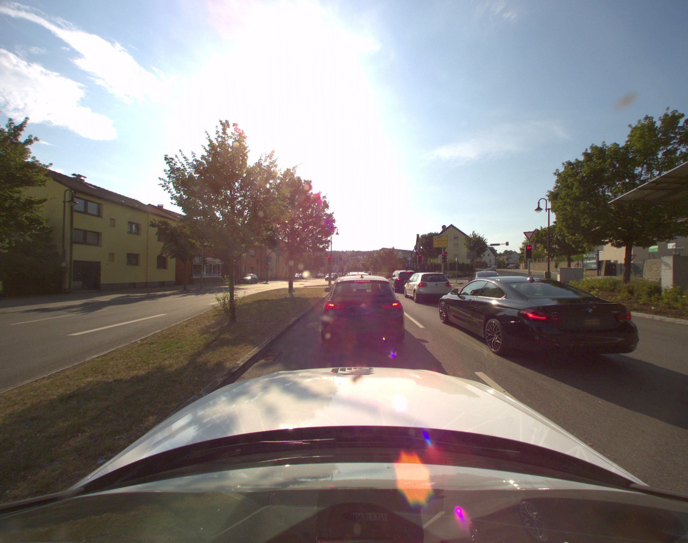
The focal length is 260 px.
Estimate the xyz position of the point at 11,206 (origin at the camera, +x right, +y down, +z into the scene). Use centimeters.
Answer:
(-1569, -294, 1197)

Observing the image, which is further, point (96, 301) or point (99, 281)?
point (99, 281)

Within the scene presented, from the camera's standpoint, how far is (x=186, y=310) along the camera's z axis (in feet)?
34.2

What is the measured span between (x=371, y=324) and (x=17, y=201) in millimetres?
16795

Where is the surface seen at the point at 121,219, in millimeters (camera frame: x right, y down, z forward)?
(-18946, -4132, 21419)

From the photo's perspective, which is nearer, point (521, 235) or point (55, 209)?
point (55, 209)

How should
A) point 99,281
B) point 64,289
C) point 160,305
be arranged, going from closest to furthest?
point 160,305, point 64,289, point 99,281

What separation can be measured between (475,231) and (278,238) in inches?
2095

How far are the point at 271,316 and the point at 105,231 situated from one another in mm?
20831

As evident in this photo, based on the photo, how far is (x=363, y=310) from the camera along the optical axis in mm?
5005

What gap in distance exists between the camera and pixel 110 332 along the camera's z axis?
267 inches

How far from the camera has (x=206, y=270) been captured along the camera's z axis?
3747 centimetres

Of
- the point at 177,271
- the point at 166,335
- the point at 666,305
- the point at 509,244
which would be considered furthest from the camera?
the point at 509,244

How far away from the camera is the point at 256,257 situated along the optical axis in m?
51.0

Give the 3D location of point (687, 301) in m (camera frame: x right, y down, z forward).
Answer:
(10.46, 0.95, 7.94)

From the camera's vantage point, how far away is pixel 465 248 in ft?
221

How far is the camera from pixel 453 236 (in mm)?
68467

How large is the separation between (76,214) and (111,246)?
134 inches

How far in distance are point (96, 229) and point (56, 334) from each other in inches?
699

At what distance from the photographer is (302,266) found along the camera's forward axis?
75.9m

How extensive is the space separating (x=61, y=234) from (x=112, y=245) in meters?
3.34

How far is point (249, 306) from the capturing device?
10953 mm

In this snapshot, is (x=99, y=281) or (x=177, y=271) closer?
(x=99, y=281)
